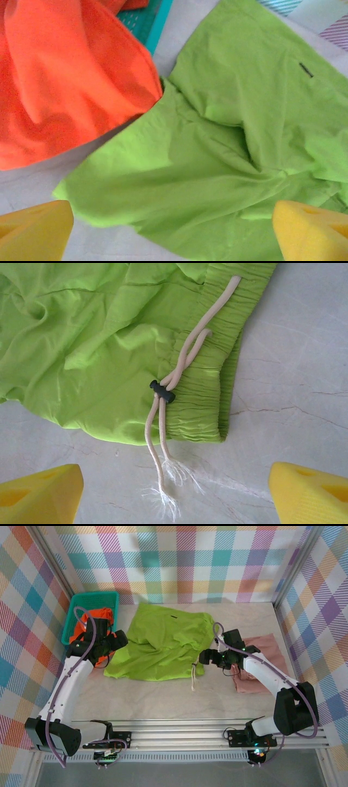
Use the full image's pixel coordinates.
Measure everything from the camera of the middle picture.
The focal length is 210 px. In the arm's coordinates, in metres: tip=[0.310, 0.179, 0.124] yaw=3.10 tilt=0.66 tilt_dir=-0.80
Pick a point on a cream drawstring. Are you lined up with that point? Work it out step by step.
Cream drawstring: at (182, 361)
Spot straight below the gripper: (235, 430)
Offset right in the picture ~ -0.032 m
Offset up in the picture ~ 0.060 m
Picture right, in the arm's axes = (cos(yaw), sin(yaw)) = (cos(3.10), sin(3.10)) = (-0.999, 0.042)
Picture up, in the arm's axes = (-sin(yaw), cos(yaw)) = (-0.042, -0.999)
Move = offset right * picture right + offset up * picture up = -0.032 * (-0.999, 0.042) + 0.060 * (-0.042, -0.999) = (0.029, -0.061) m
Goal = tip + move = (0.310, 0.179) + (0.029, -0.061) = (0.339, 0.118) m
Distance to move = sqrt(0.029**2 + (-0.061)**2) = 0.068 m
Lined up (within 0.02 m)? 0.068 >= 0.02, so no
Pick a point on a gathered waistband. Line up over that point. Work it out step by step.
Gathered waistband: at (206, 388)
Spot straight below the gripper: (235, 430)
Offset right in the picture ~ -0.017 m
Offset up in the picture ~ 0.037 m
Picture right, in the arm's axes = (cos(yaw), sin(yaw)) = (cos(3.10), sin(3.10)) = (-0.999, 0.042)
Picture up, in the arm's axes = (-sin(yaw), cos(yaw)) = (-0.042, -0.999)
Move = offset right * picture right + offset up * picture up = -0.017 * (-0.999, 0.042) + 0.037 * (-0.042, -0.999) = (0.015, -0.038) m
Goal = tip + move = (0.310, 0.179) + (0.015, -0.038) = (0.325, 0.141) m
Distance to move = sqrt(0.015**2 + (-0.038)**2) = 0.041 m
Lined up to begin with (within 0.02 m)? 0.041 >= 0.02, so no
